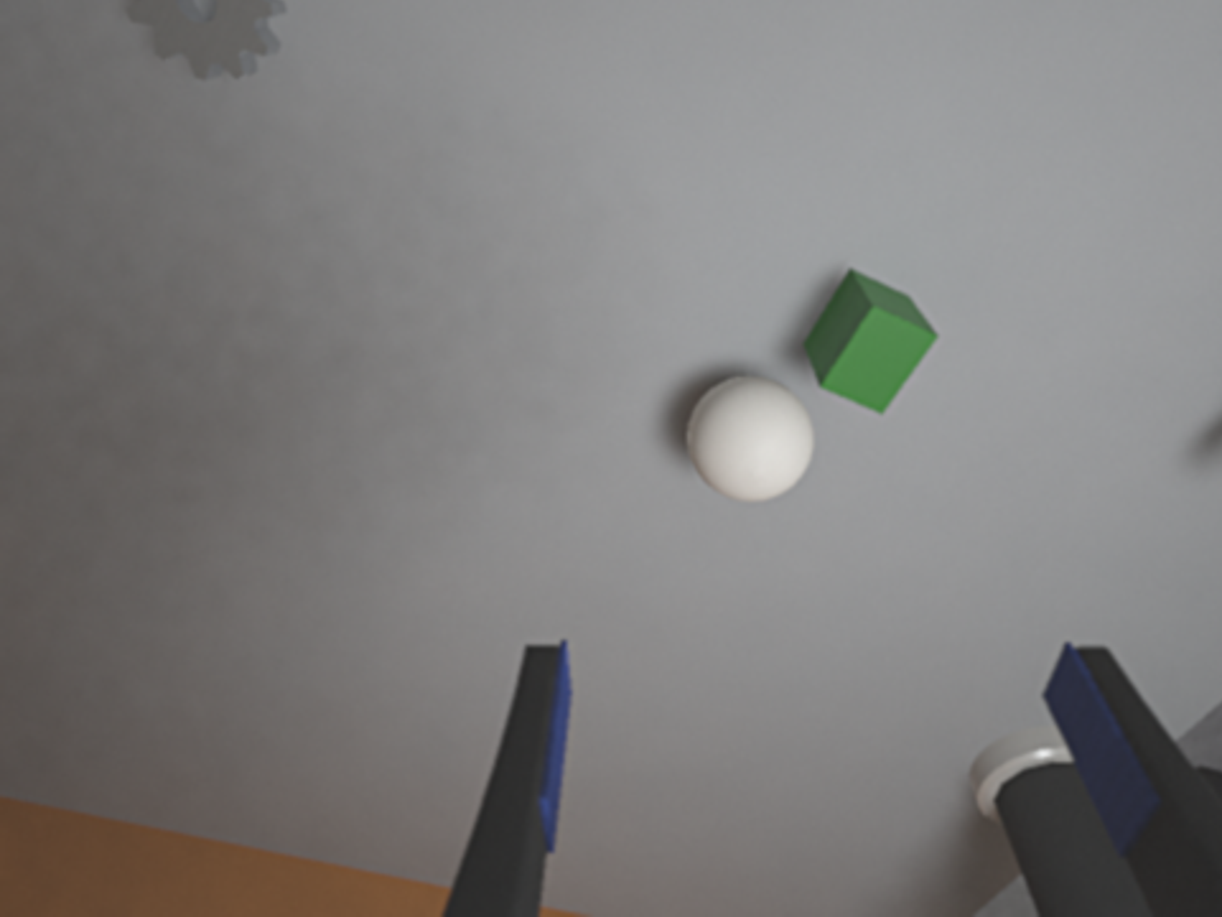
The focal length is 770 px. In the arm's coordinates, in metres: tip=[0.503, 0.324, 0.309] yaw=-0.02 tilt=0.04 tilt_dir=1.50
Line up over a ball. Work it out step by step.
Ball: pixel (749, 439)
Going straight down, the gripper lands at: (710, 199)
Error right in the image: about 0.017 m
Error up in the image: about -0.088 m
Image right, in the arm's axes = (cos(yaw), sin(yaw)) = (cos(-0.02), sin(-0.02)) = (1.000, -0.020)
Image up, in the arm's axes = (-sin(yaw), cos(yaw)) = (0.020, 1.000)
Move = error right * image right + error up * image up = 0.017 * (1.000, -0.020) + (-0.088) * (0.020, 1.000) = (0.015, -0.088) m
Goal = tip + move = (0.503, 0.324) + (0.015, -0.088) = (0.518, 0.236) m
Length of the move = sqrt(0.015^2 + (-0.088)^2) = 0.089 m
Lined up before the move (within 0.02 m)? 0.089 >= 0.02, so no
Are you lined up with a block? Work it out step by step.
Block: pixel (866, 342)
Going straight down, the gripper lands at: (710, 199)
Error right in the image: about 0.063 m
Error up in the image: about -0.046 m
Image right, in the arm's axes = (cos(yaw), sin(yaw)) = (cos(-0.02), sin(-0.02)) = (1.000, -0.020)
Image up, in the arm's axes = (-sin(yaw), cos(yaw)) = (0.020, 1.000)
Move = error right * image right + error up * image up = 0.063 * (1.000, -0.020) + (-0.046) * (0.020, 1.000) = (0.062, -0.047) m
Goal = tip + move = (0.503, 0.324) + (0.062, -0.047) = (0.565, 0.277) m
Length of the move = sqrt(0.062^2 + (-0.047)^2) = 0.078 m
Lined up (within 0.02 m)? 0.078 >= 0.02, so no
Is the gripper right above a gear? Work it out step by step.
Gear: pixel (184, 21)
Going straight down, the gripper lands at: (710, 199)
Error right in the image: about -0.197 m
Error up in the image: about 0.068 m
Image right, in the arm's axes = (cos(yaw), sin(yaw)) = (cos(-0.02), sin(-0.02)) = (1.000, -0.020)
Image up, in the arm's axes = (-sin(yaw), cos(yaw)) = (0.020, 1.000)
Move = error right * image right + error up * image up = -0.197 * (1.000, -0.020) + 0.068 * (0.020, 1.000) = (-0.196, 0.072) m
Goal = tip + move = (0.503, 0.324) + (-0.196, 0.072) = (0.307, 0.396) m
Length of the move = sqrt((-0.196)^2 + 0.072^2) = 0.209 m
Lined up (within 0.02 m)? 0.209 >= 0.02, so no
